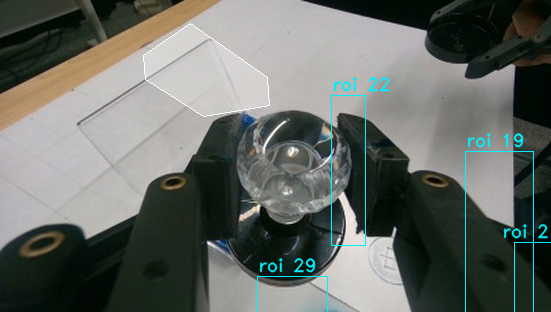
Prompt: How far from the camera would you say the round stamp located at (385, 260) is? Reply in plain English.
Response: Roughly 227 mm.

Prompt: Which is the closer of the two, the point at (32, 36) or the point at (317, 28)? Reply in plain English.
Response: The nearer one is the point at (317, 28).

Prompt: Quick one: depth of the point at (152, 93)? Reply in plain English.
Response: 225 mm.

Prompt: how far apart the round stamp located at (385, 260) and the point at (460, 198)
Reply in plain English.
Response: That's roughly 179 mm.

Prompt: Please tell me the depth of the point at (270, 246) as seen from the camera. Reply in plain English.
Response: Around 108 mm.

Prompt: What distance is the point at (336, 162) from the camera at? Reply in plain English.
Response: The camera is 92 mm from the point at (336, 162).

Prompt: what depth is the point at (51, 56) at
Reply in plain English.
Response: Depth: 1561 mm.

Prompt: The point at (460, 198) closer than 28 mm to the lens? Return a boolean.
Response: false

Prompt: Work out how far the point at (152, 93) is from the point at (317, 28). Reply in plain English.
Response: I get 344 mm.

